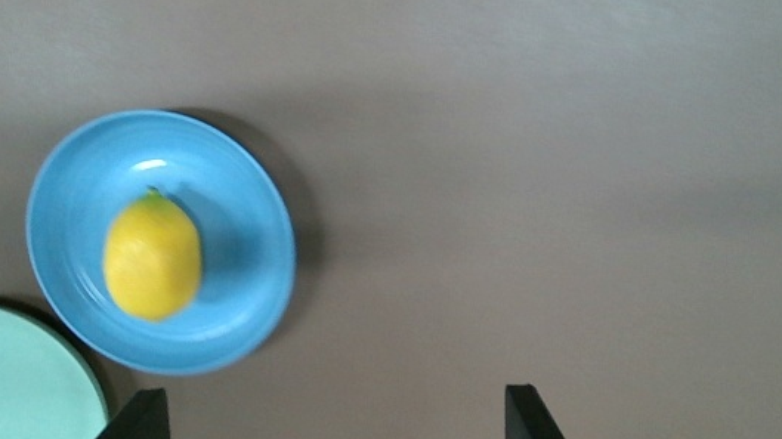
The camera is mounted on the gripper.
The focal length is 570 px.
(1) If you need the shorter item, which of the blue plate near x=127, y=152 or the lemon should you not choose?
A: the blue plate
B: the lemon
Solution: A
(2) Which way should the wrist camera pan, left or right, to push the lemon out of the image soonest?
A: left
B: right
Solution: B
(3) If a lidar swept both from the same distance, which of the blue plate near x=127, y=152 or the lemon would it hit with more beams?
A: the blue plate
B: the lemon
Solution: A
